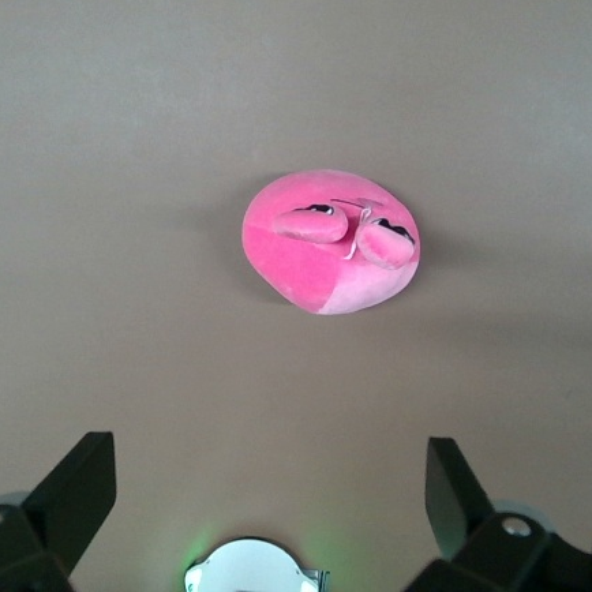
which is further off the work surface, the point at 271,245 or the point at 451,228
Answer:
Of the point at 271,245 and the point at 451,228, the point at 271,245 is higher.
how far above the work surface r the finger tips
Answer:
The tool tip's height over the work surface is 478 millimeters.
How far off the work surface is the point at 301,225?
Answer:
Measured up from the work surface, the point at 301,225 is at 179 millimeters.
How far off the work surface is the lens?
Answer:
The lens's height over the work surface is 625 millimeters.
